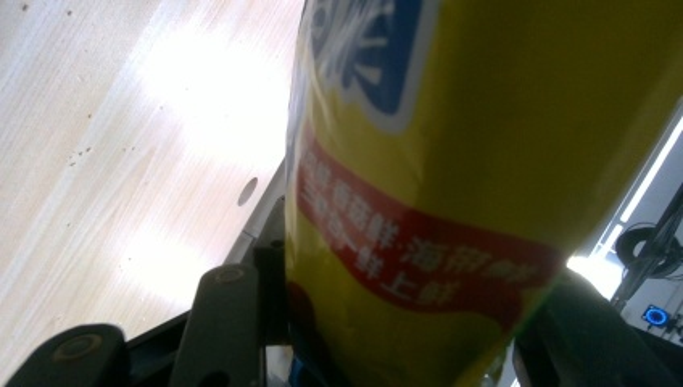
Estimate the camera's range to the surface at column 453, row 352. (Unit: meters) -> Roughly 0.058 meters from the viewpoint.
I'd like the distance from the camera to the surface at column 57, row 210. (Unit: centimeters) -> 21.3 centimeters or so.
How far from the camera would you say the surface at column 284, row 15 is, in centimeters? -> Close to 32.4 centimeters.
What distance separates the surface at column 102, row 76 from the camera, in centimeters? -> I'd say 18.6 centimeters.
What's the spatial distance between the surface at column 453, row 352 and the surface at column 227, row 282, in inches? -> I get 1.8 inches.
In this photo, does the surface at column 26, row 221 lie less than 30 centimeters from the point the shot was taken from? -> yes
